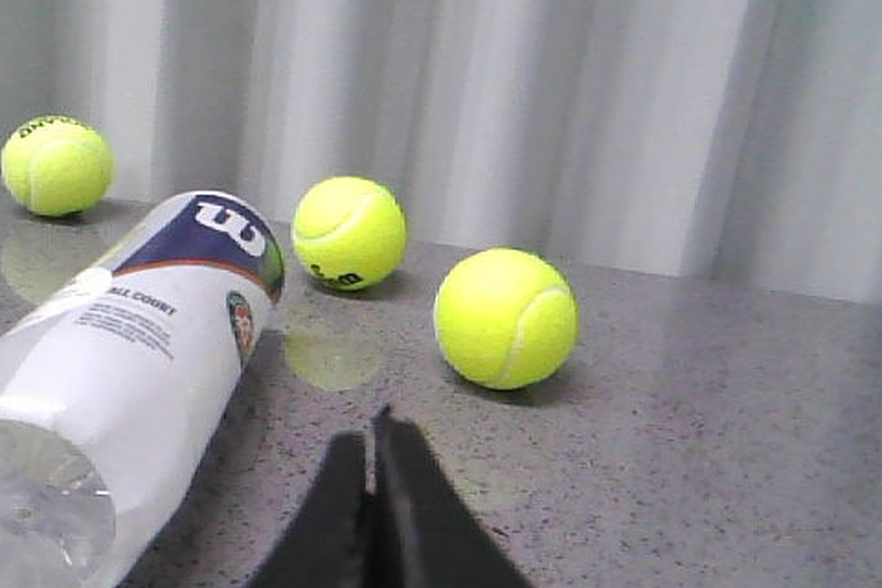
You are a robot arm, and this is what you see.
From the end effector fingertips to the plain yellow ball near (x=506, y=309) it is 0.29 m.
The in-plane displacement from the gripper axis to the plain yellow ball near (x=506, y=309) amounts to 0.06 m to the right and 0.10 m down.
